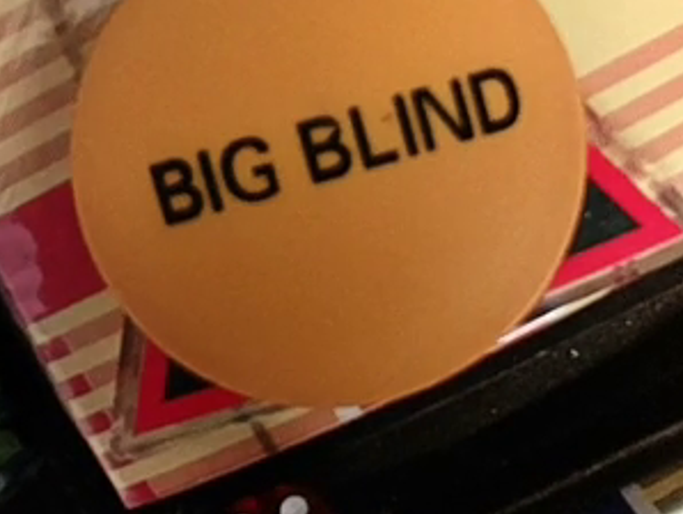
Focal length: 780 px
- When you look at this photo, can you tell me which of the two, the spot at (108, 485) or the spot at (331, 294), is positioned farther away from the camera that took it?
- The spot at (108, 485)
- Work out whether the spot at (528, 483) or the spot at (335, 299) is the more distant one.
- The spot at (528, 483)
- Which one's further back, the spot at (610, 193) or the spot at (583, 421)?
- The spot at (583, 421)
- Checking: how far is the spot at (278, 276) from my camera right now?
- 2.8 in
